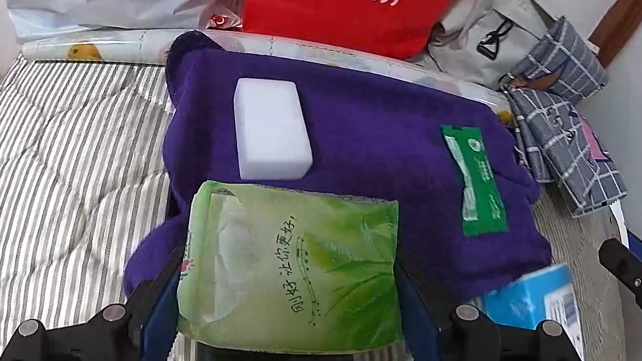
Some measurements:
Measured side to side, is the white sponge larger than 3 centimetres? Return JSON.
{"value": true}

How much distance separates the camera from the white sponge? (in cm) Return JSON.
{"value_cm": 22.8}

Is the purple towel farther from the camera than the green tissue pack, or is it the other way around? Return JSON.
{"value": "purple towel"}

